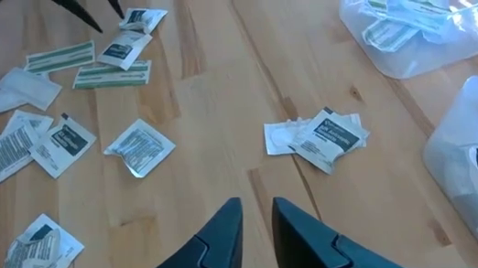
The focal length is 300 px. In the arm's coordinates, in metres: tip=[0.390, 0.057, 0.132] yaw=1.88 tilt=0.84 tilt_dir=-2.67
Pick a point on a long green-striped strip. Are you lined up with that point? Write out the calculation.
Long green-striped strip: pixel (88, 45)
Where the gripper would land if lowered vertically: (279, 266)
Offset right in the picture ≈ -0.217 m
Offset up in the picture ≈ 0.261 m
Picture right, in the arm's axes = (cos(yaw), sin(yaw)) = (cos(1.88), sin(1.88)) = (-0.304, 0.953)
Picture up, in the arm's axes = (-sin(yaw), cos(yaw)) = (-0.953, -0.304)
Move = offset right * picture right + offset up * picture up = -0.217 * (-0.304, 0.953) + 0.261 * (-0.953, -0.304) = (-0.183, -0.286) m
Target = tip + move = (0.390, 0.057) + (-0.183, -0.286) = (0.207, -0.229) m
Distance to move = sqrt((-0.183)^2 + (-0.286)^2) = 0.340 m
Lined up (within 0.02 m)? 0.340 >= 0.02, so no
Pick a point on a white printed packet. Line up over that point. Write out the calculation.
White printed packet: pixel (141, 145)
Where the gripper would land if lowered vertically: (279, 266)
Offset right in the picture ≈ -0.126 m
Offset up in the picture ≈ 0.114 m
Picture right, in the arm's axes = (cos(yaw), sin(yaw)) = (cos(1.88), sin(1.88)) = (-0.304, 0.953)
Picture up, in the arm's axes = (-sin(yaw), cos(yaw)) = (-0.953, -0.304)
Move = offset right * picture right + offset up * picture up = -0.126 * (-0.304, 0.953) + 0.114 * (-0.953, -0.304) = (-0.070, -0.155) m
Target = tip + move = (0.390, 0.057) + (-0.070, -0.155) = (0.320, -0.098) m
Distance to move = sqrt((-0.070)^2 + (-0.155)^2) = 0.170 m
Lined up to begin with (within 0.02 m)? 0.170 >= 0.02, so no
